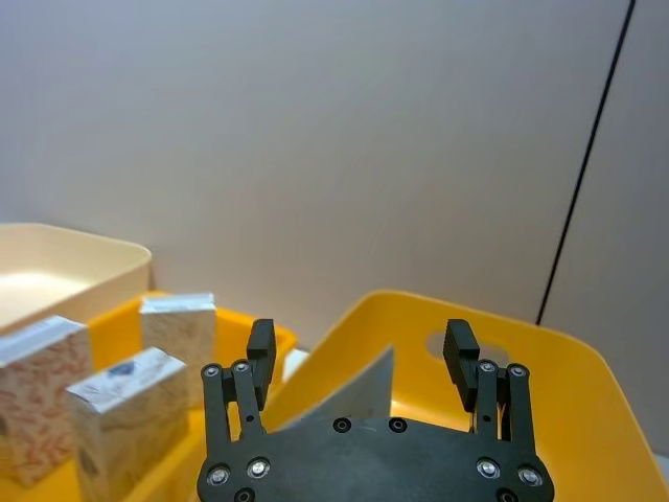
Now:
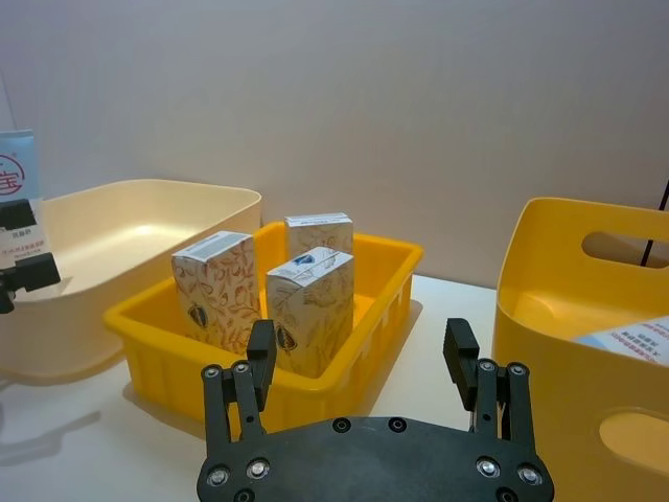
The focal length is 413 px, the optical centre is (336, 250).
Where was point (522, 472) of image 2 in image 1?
on the gripper
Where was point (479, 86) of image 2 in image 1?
[369, 169]
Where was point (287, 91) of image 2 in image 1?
[182, 151]
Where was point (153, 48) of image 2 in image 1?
[45, 88]
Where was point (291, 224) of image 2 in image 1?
[143, 309]
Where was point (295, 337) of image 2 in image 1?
[96, 464]
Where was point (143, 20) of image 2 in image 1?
[36, 58]
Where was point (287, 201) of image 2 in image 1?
[180, 262]
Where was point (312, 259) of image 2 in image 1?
[132, 370]
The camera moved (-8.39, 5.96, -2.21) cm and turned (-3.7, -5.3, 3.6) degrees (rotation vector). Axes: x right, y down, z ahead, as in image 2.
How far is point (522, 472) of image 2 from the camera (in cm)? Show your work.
In image 1: it moves with the camera, so can't triangulate
Estimated depth ≈ 11.0 cm
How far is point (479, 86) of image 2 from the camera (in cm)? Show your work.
In image 1: (369, 169)
Lens distortion: small
With the camera's turn undone = (369, 169) rotated by (3.7, 5.3, -3.6) degrees = (402, 137)
Disparity in x = 402 - 479 = -77 px
Pixels from centre = 402 - 336 = 66 px
Depth = (focal length * move right - pixels from centre * move ahead) / disparity = (413 * (-8.39) - 66 * (-2.21)) / (-77) = (-3465.07 - (-145.86)) / (-77) = -3319.21 / (-77) = 43.1 cm
